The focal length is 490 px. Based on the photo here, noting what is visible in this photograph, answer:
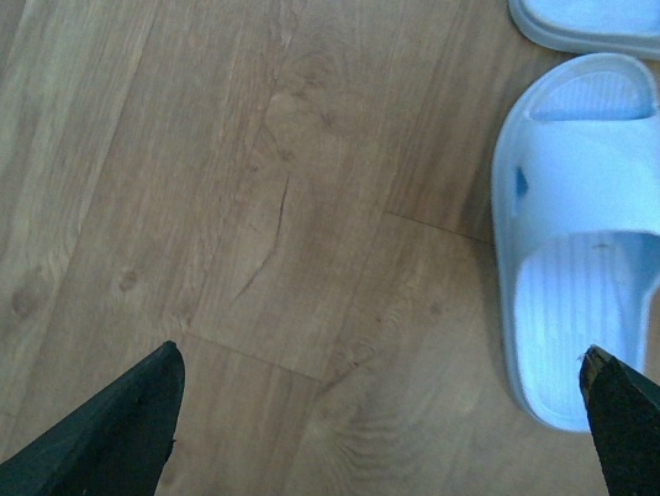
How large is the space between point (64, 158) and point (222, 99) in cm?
13.2

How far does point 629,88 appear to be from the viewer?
306mm

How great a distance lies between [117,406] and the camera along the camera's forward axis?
0.08 meters

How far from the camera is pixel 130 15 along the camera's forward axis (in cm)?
37.3

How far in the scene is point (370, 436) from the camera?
0.36 m

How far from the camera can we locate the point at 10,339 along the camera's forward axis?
15.02 inches

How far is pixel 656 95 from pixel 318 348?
0.28 m

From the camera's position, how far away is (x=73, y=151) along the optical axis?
1.241 feet

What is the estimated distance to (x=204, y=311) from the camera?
366 mm

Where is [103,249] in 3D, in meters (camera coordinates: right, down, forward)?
(-0.172, 0.002, 0.375)

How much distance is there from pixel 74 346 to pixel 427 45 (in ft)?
1.13

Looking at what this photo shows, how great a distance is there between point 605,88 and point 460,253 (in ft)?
0.45

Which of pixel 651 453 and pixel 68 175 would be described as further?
pixel 68 175

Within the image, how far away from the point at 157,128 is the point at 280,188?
0.10 m

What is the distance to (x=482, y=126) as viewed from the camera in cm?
34.2

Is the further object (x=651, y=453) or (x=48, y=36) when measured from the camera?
(x=48, y=36)

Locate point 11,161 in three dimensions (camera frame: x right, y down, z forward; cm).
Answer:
(-24.8, -6.8, 38.4)

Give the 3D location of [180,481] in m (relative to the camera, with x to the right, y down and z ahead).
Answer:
(-0.112, 0.176, 0.368)

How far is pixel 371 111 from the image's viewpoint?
1.155 feet

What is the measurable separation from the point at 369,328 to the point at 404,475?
11.0 cm
